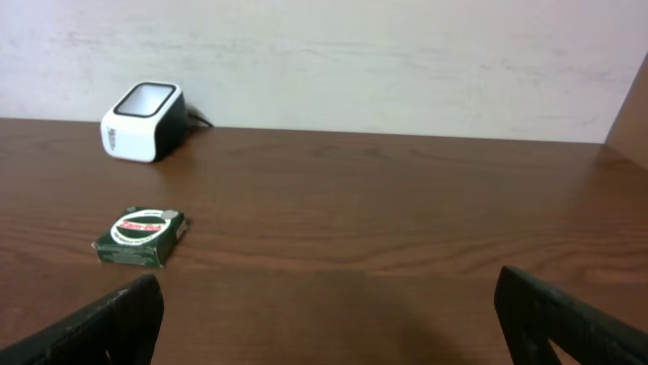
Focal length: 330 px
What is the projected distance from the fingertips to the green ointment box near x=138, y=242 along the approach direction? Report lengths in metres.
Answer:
Approximately 0.186 m.
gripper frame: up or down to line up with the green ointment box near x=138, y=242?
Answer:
It's down.
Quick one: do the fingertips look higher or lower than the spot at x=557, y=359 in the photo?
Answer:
In the photo, the fingertips appear higher than the spot at x=557, y=359.
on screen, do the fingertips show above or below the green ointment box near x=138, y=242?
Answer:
The fingertips appear below the green ointment box near x=138, y=242 in the image.
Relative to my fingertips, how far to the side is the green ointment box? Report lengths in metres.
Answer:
0.176 m to the left, approximately.
